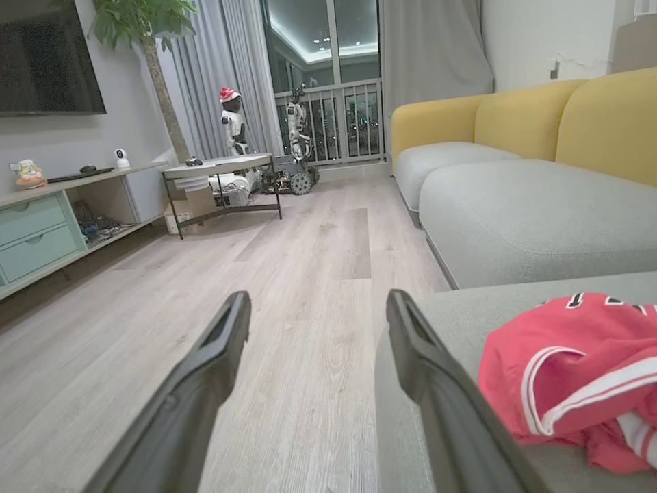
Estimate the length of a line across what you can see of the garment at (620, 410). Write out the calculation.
Real span ≈ 13.1 cm
Endpoints: (608, 468), (643, 306)
Apparent span = √((643 - 608)² + (468 - 306)²) = 166 px
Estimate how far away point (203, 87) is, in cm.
355.1
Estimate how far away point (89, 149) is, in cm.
230.3
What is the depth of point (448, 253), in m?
1.174
